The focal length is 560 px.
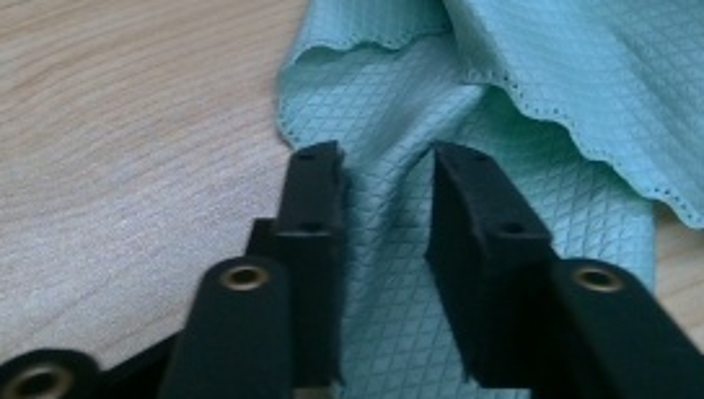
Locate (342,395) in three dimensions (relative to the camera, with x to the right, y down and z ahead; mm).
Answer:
(-2, 30, 88)

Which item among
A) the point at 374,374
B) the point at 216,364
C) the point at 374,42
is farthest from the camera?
the point at 374,42

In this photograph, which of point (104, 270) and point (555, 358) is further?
point (104, 270)

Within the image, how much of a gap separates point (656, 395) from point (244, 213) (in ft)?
0.270

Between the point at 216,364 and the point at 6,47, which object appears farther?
the point at 6,47

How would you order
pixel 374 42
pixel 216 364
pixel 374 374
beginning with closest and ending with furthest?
pixel 216 364 < pixel 374 374 < pixel 374 42

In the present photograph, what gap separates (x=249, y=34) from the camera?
134 millimetres

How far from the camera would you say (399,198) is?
0.331 ft

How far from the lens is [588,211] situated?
0.342 feet

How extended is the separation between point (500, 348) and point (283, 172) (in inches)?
2.44

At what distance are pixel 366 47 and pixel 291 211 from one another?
5.6 centimetres

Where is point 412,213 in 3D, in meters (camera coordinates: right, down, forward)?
(0.011, 0.002, 0.101)

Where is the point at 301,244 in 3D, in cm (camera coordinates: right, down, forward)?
(-0.7, 0.6, 7.4)

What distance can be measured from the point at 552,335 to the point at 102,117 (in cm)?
10.1

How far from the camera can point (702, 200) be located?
107mm

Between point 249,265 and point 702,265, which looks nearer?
point 249,265

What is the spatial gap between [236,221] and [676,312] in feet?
0.301

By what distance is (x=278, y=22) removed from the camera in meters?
0.137

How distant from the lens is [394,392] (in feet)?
0.293

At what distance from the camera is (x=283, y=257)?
0.074 metres

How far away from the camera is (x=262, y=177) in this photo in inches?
4.74

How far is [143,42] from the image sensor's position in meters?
0.130

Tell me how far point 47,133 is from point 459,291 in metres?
0.094
